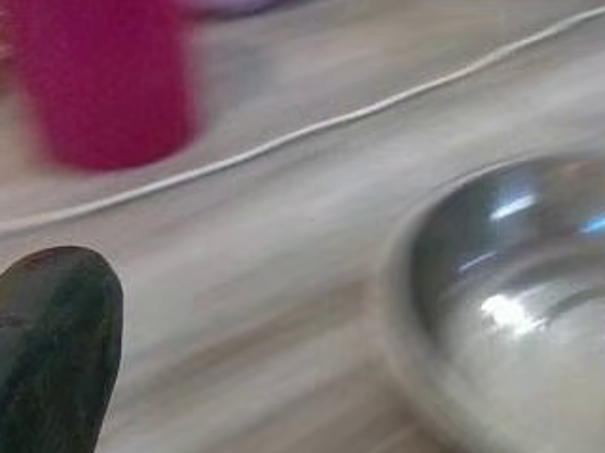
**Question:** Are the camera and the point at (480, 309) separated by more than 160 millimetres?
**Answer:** yes

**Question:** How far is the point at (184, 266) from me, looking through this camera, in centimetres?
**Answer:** 28.0 centimetres

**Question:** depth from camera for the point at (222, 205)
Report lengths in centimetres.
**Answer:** 31.6 centimetres

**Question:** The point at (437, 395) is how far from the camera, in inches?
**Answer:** 6.9 inches

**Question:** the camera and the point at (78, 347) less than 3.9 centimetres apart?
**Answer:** no

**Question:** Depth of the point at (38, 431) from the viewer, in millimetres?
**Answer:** 71 millimetres

